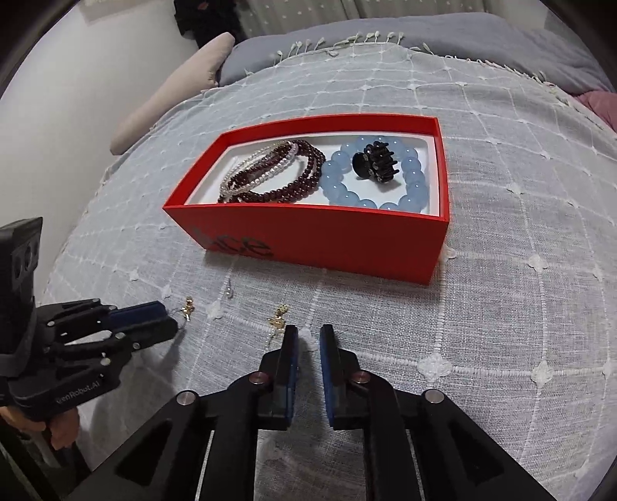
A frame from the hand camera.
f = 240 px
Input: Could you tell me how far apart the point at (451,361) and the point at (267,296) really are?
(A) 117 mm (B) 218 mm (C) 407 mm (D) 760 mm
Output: (A) 117 mm
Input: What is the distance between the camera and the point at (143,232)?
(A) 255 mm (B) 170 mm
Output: (A) 255 mm
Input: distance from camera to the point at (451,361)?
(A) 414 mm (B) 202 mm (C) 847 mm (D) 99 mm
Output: (D) 99 mm
